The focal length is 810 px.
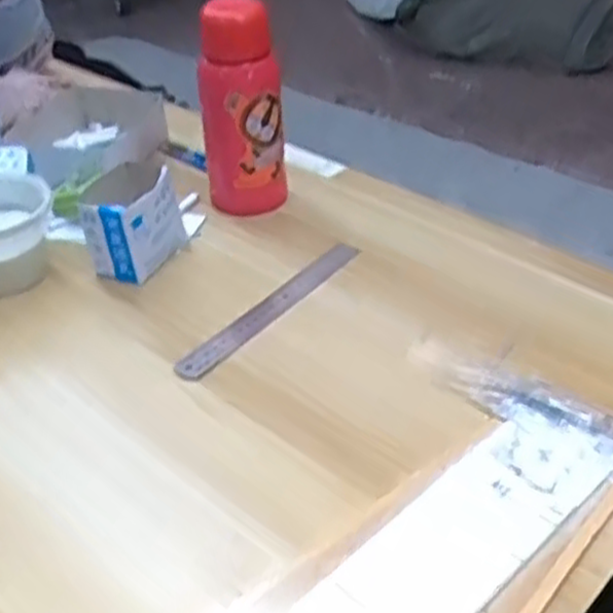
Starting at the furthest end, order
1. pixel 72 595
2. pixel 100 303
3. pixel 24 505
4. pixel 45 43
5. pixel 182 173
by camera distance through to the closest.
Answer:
pixel 45 43 → pixel 182 173 → pixel 100 303 → pixel 24 505 → pixel 72 595

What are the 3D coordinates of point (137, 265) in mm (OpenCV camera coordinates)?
(-151, -36, 727)

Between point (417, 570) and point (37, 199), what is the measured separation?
1.647ft

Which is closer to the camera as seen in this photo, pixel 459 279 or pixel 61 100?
pixel 459 279

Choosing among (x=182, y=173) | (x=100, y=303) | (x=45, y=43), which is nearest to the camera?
(x=100, y=303)

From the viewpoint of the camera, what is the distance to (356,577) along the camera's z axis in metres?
0.476

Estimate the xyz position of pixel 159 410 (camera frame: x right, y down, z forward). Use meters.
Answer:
(-0.110, 0.078, 0.604)

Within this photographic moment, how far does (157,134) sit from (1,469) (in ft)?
1.787

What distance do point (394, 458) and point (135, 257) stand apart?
1.001ft

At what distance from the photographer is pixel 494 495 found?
520 millimetres

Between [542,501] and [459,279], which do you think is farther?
[459,279]

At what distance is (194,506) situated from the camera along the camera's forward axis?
53.1cm

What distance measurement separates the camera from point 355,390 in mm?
621

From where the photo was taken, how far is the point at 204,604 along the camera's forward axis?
469 mm

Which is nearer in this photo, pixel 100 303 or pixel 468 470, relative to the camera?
pixel 468 470

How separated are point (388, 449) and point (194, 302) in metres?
0.242

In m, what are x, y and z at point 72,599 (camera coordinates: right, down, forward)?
(-0.139, 0.174, 0.476)

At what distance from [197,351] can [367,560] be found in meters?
0.244

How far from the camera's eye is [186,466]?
56.1 cm

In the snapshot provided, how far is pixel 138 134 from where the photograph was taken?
1.001 m

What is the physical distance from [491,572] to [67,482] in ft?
0.933

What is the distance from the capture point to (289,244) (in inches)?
31.28

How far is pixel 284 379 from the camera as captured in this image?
2.051 ft
